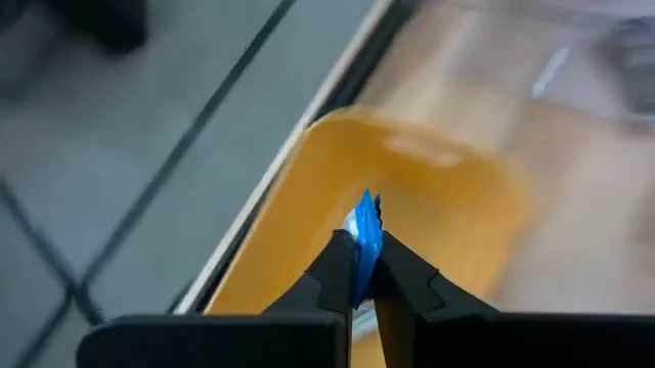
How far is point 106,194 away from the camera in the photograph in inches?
61.06

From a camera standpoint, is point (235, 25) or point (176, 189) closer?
point (176, 189)

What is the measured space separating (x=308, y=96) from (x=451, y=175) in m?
1.22

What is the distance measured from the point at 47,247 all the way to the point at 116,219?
0.41 metres

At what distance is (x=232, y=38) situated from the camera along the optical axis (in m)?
1.62

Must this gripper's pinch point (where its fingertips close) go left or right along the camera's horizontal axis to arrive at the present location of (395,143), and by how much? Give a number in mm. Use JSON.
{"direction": "right", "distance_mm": 34}

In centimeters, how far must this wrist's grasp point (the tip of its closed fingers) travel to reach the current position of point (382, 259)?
2.6

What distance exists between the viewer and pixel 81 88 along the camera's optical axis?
1885 mm

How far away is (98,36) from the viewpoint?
1755 millimetres

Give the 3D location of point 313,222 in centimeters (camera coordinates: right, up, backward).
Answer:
(-1.3, -2.8, -26.0)

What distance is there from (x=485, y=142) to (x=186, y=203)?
4.400ft

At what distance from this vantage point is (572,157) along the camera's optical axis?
0.24m

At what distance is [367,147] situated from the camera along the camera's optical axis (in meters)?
0.24

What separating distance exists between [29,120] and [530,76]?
259.1 cm

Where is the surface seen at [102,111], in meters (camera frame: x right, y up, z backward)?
(-1.219, 0.403, -1.759)

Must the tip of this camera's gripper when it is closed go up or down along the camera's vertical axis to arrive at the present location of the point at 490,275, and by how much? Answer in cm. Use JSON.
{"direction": "down", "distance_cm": 3.5}

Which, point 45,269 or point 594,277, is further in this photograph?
point 45,269

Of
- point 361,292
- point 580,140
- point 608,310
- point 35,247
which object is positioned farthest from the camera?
point 35,247

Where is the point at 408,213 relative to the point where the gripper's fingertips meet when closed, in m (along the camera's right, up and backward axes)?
(0.051, -0.001, -0.147)

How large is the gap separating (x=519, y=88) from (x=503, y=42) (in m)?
0.05

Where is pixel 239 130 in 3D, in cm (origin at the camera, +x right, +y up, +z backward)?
(-38.8, 24.4, -142.3)

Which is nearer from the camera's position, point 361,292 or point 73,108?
point 361,292

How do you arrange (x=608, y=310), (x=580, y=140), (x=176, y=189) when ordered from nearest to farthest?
1. (x=608, y=310)
2. (x=580, y=140)
3. (x=176, y=189)

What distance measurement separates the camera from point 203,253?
4.204 feet

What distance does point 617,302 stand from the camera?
20.4cm

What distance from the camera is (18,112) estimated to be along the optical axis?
6.573ft

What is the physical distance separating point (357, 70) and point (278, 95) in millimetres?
1175
